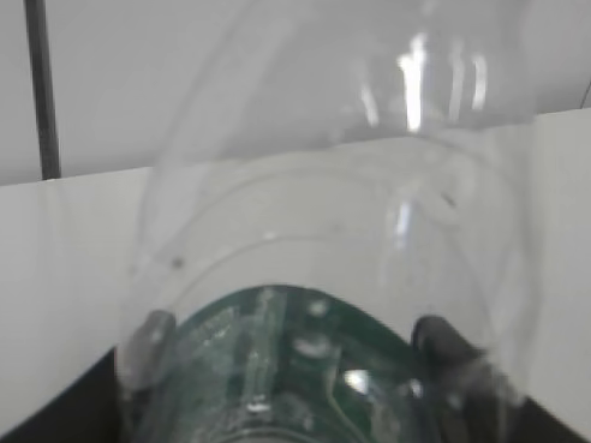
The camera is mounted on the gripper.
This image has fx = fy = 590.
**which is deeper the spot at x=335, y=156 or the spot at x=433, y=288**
spot at x=335, y=156

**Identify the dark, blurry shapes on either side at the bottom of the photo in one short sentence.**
They appear to be the fingers of the gripper.

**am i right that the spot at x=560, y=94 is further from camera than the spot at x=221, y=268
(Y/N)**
Y

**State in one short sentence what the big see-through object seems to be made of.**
It seems to be made of clear plastic or glass.

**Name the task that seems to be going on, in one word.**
Grasping

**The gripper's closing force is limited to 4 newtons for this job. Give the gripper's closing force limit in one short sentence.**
The closing force limit is 4 newtons.

